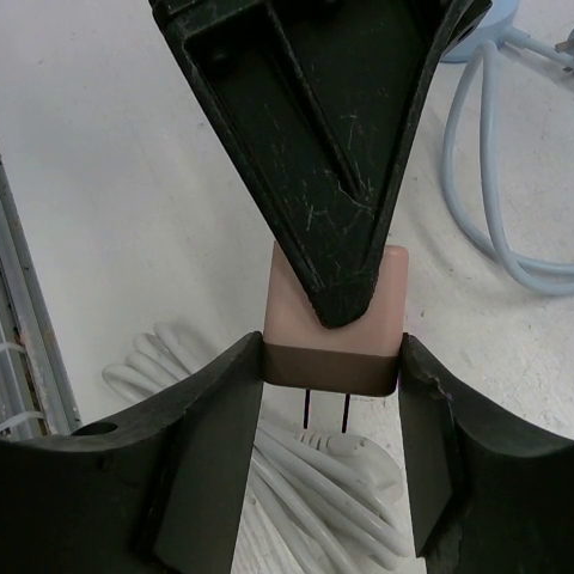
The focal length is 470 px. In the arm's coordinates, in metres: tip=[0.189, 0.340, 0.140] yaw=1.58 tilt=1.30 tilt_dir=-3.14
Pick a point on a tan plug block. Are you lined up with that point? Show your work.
Tan plug block: at (352, 359)
Where the gripper would land if it went straight down: (330, 346)
Offset right in the image ≈ 0.006 m
Offset up in the image ≈ -0.008 m
Image right, in the arm's axes = (cos(yaw), sin(yaw)) = (cos(1.58), sin(1.58)) = (-0.009, 1.000)
Image up, in the arm's axes = (-sin(yaw), cos(yaw)) = (-1.000, -0.009)
Move = offset right × image right + offset up × image up = 0.006 × (-0.009, 1.000) + (-0.008) × (-1.000, -0.009) = (0.008, 0.006) m
Target = tip + move = (0.189, 0.340) + (0.008, 0.006) = (0.197, 0.346) m
Length of the move = √(0.008² + 0.006²) = 0.010 m
Lined up (within 0.02 m)? 0.010 < 0.02, so yes
